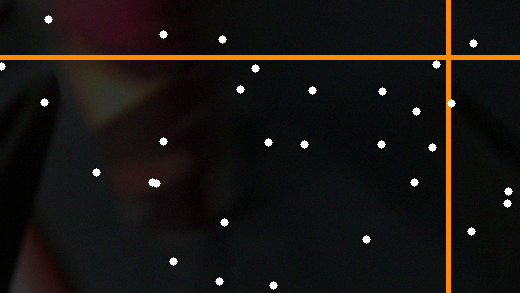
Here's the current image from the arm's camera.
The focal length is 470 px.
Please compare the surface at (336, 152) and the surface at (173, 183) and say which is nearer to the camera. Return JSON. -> {"estimate": "surface at (173, 183)"}
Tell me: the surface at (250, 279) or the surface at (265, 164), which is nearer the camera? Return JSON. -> {"estimate": "surface at (250, 279)"}
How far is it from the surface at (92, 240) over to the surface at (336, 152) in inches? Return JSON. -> {"estimate_in": 5.3}
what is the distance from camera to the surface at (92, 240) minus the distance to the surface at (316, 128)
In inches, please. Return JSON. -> {"estimate_in": -1.5}
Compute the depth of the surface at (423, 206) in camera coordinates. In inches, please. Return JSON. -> {"estimate_in": 9.4}
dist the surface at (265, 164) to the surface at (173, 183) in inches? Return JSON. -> {"estimate_in": 2.9}
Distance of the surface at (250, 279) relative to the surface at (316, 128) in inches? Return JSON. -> {"estimate_in": 3.7}
